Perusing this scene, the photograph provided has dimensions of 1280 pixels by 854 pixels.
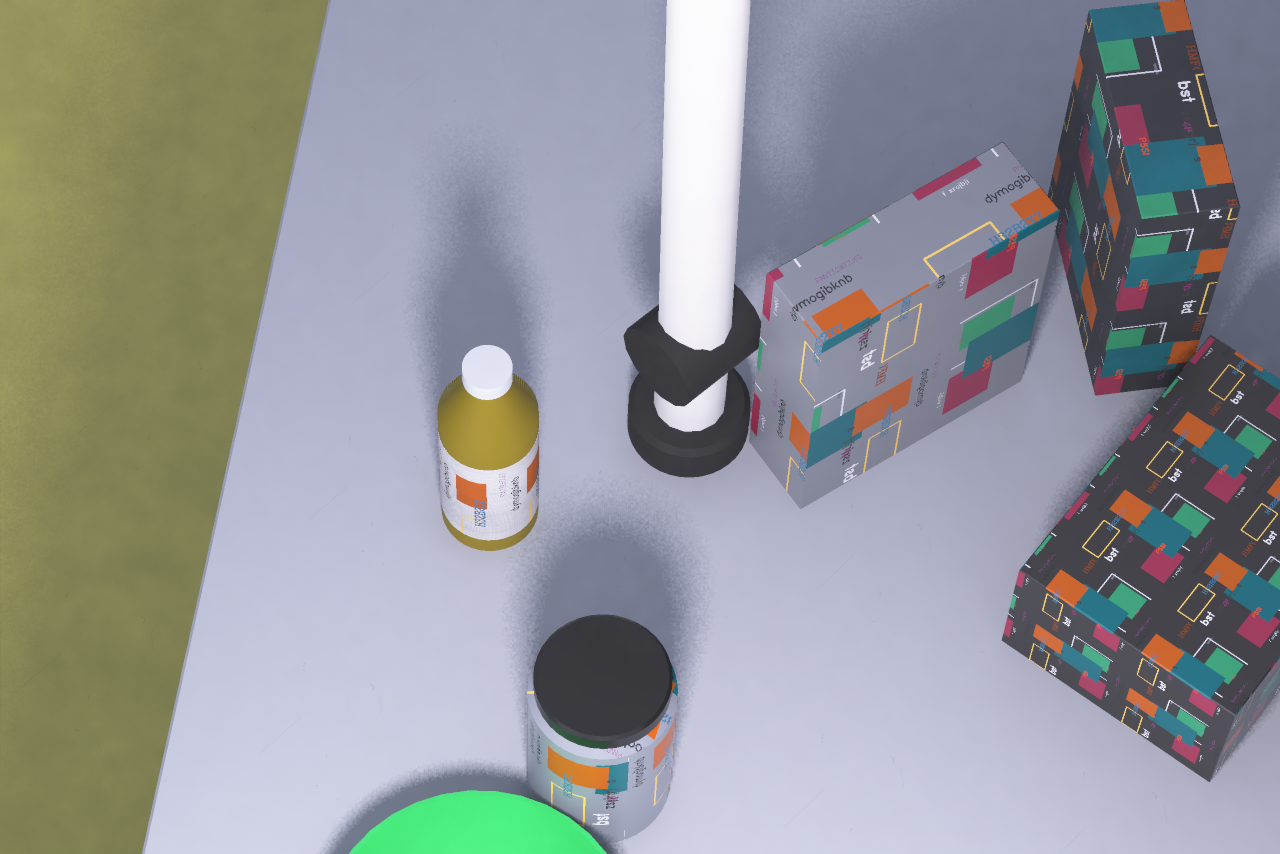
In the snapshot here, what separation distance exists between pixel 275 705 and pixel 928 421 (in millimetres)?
450

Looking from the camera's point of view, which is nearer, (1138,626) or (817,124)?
(1138,626)

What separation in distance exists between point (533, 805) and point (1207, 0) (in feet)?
2.529

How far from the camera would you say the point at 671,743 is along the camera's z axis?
7.335ft

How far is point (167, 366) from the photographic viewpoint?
3211 millimetres

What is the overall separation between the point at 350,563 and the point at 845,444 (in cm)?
31.8

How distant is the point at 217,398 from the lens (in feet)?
10.490

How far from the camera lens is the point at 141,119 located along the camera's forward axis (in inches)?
131.07

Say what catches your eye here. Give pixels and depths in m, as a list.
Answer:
- bottle (489,452): 2.282 m
- box (900,323): 2.272 m

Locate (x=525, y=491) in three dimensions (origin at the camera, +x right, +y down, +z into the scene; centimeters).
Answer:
(-7.0, 4.0, 234.5)

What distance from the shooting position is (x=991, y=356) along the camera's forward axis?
2398mm

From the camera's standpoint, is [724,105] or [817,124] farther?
[817,124]

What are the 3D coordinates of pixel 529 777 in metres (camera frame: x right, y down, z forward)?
(-0.066, 0.210, 2.289)

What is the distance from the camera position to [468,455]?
2.287 metres

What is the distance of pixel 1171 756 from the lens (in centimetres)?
233.7

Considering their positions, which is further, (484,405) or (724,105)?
(484,405)

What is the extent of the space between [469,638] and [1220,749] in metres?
0.464

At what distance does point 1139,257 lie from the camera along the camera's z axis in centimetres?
230.9
